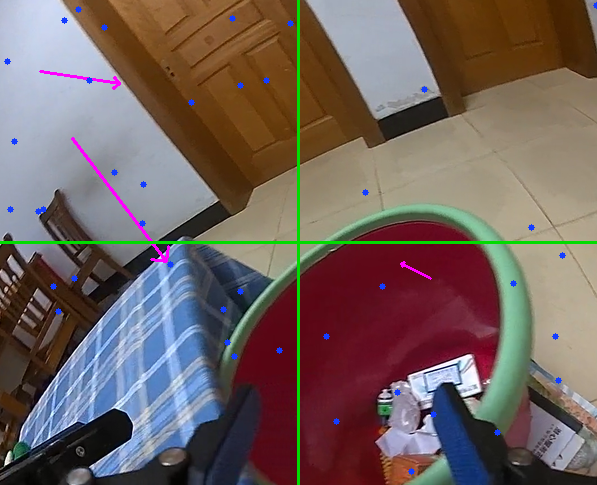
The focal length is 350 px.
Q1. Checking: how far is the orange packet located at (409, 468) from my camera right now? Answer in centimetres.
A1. 27.3 cm

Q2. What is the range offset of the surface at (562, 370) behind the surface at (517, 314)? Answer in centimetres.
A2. 36.6 cm

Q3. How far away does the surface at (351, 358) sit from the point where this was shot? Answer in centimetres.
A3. 37.6 cm

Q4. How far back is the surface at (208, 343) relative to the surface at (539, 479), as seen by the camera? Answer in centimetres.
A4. 23.1 cm

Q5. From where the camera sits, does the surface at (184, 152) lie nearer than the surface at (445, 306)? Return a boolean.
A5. false

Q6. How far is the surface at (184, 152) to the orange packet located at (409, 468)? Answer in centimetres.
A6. 187.9 cm

